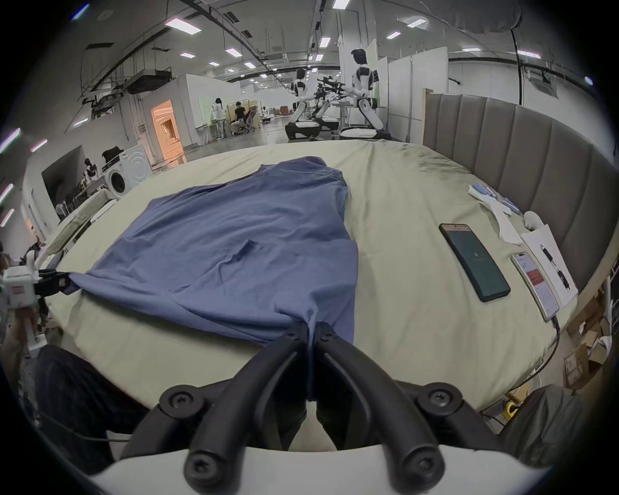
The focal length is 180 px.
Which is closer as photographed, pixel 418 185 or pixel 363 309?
pixel 363 309

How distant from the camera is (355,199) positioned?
1.192 feet

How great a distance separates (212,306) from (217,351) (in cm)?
4.5

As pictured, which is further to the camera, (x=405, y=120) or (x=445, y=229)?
(x=405, y=120)

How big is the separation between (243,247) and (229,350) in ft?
0.420

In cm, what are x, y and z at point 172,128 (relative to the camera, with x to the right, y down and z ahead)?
(-548.2, -478.8, 494.7)

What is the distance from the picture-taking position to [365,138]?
208.9 cm

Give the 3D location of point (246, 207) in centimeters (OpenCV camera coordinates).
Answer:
(-12.4, -7.9, 34.4)

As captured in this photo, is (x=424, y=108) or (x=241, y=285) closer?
(x=241, y=285)

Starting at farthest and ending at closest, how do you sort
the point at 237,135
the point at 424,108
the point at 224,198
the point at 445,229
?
the point at 237,135
the point at 424,108
the point at 224,198
the point at 445,229

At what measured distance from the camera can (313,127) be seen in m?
3.251

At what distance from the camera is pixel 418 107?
204.8 cm

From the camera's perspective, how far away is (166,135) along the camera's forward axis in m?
4.979

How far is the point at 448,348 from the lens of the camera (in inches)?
5.40

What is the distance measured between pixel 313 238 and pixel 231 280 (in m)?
0.124

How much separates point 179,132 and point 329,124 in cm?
587.5

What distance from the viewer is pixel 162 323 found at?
6.50 inches

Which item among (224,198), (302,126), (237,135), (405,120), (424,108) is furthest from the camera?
(237,135)

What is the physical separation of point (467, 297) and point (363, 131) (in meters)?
2.589

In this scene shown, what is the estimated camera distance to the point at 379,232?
0.280 metres

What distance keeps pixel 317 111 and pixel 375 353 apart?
5492mm

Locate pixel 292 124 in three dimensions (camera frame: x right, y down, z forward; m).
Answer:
(-0.343, -2.554, 3.246)

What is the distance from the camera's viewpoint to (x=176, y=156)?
496.8 centimetres
